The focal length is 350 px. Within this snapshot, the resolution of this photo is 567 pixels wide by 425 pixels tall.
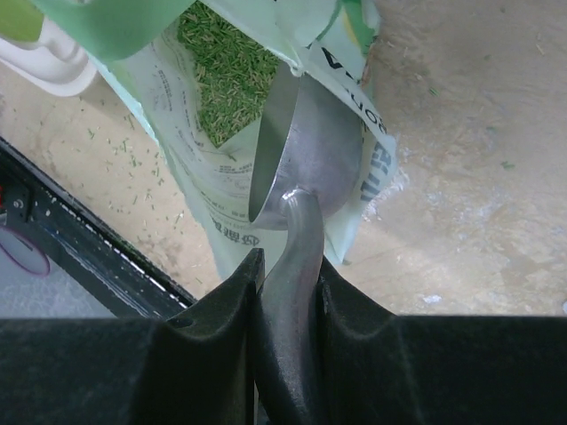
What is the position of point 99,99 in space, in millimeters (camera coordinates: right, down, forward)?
(-226, -140, 432)

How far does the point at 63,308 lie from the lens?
59.9 centimetres

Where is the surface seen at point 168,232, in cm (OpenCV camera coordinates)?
(-14.8, 2.6, 45.3)

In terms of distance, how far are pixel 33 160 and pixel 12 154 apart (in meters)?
0.046

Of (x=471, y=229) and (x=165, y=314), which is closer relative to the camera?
(x=471, y=229)

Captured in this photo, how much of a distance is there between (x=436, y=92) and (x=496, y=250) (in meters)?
0.145

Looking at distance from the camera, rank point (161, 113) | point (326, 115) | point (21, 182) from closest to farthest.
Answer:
1. point (326, 115)
2. point (161, 113)
3. point (21, 182)

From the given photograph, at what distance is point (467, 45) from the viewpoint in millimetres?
264

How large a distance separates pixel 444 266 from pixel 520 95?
0.154 m

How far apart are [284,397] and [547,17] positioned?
0.303m

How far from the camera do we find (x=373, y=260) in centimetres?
34.8

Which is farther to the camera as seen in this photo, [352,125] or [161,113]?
[161,113]

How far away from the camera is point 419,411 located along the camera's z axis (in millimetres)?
35

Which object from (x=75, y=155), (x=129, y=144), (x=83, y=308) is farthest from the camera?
(x=83, y=308)

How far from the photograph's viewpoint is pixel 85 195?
497 mm

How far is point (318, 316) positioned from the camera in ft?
0.331

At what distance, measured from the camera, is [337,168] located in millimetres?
143

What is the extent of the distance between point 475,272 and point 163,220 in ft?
1.176

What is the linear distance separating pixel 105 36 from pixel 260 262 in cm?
8.4

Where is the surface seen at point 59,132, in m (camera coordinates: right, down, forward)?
(-0.308, -0.110, 0.480)

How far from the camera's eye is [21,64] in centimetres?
32.2

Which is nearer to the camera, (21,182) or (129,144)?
(129,144)

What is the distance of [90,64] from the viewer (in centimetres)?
30.8
